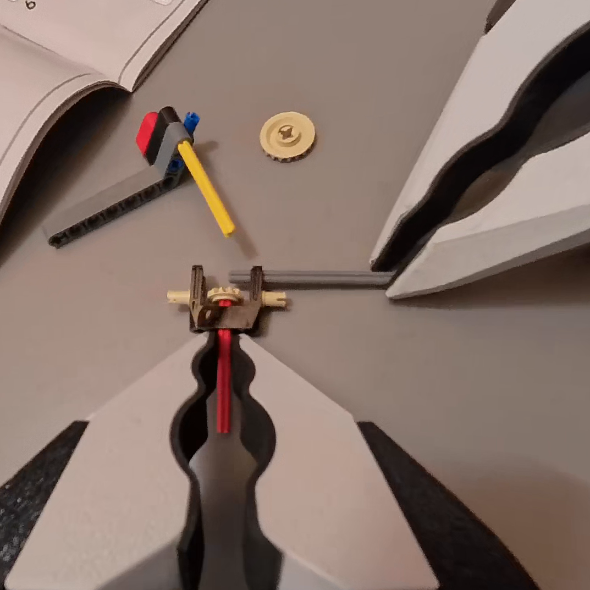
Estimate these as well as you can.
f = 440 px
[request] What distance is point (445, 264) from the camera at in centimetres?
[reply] From where the picture was taken, point (445, 264) is about 14.0 centimeters away.
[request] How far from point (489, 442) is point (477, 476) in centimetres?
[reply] The straight-line distance between point (477, 476) and point (489, 442) is 1.1 centimeters.
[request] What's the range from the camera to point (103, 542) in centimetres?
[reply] The camera is separated from point (103, 542) by 6.0 centimeters.
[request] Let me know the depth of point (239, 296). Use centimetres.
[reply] The camera's distance to point (239, 296) comes out to 15.0 centimeters.
